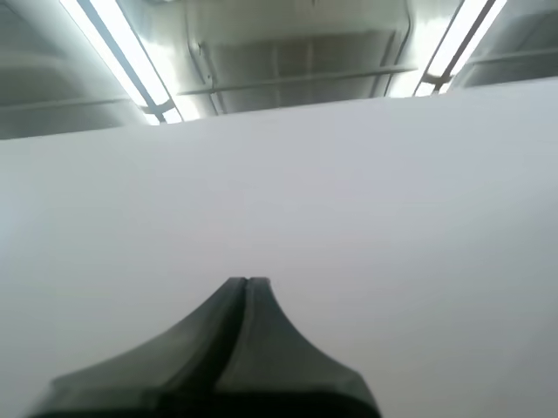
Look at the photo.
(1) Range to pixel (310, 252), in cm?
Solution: Around 54.1 cm
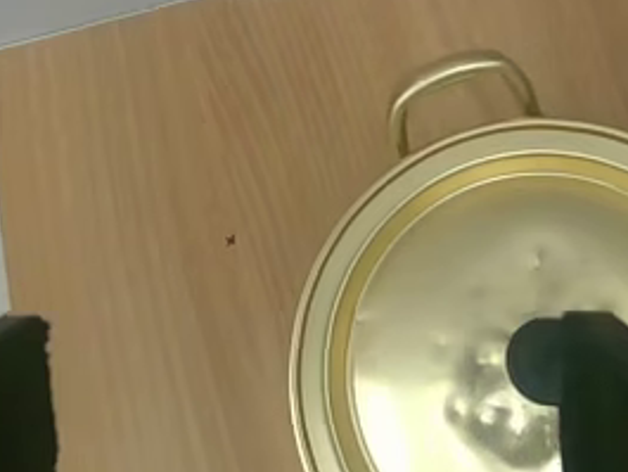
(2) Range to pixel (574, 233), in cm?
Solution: Around 31.3 cm
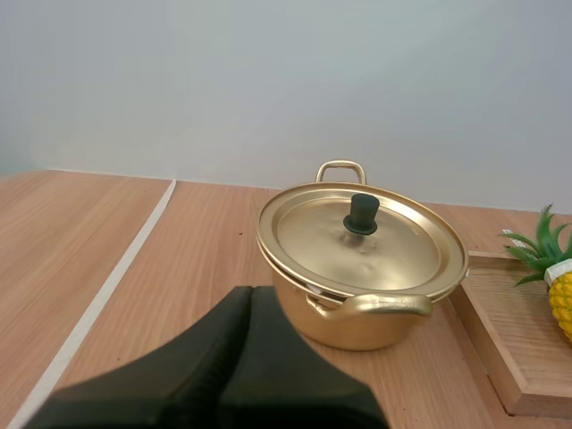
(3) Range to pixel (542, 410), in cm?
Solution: Around 23.7 cm
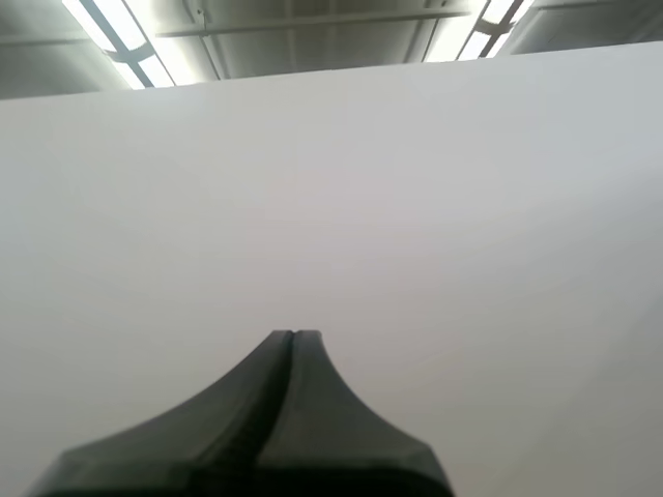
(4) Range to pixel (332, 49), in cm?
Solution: Around 234.1 cm
